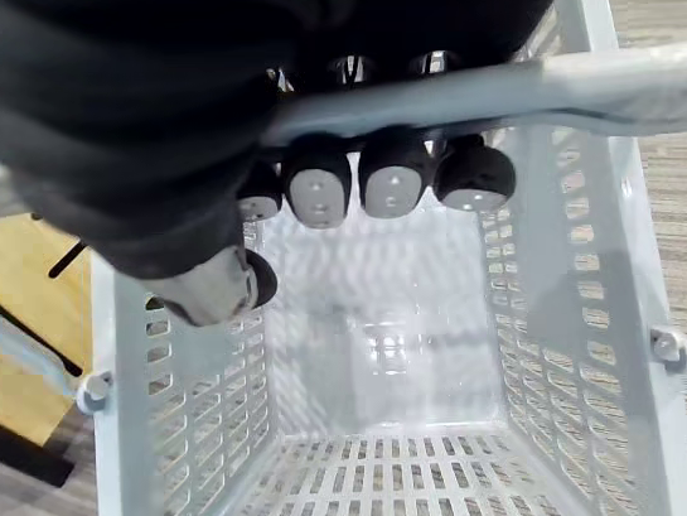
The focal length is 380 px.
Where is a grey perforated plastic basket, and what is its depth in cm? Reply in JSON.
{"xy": [444, 361], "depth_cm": 32.9}
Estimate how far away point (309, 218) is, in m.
0.095
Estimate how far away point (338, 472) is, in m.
0.281
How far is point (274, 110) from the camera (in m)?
0.068
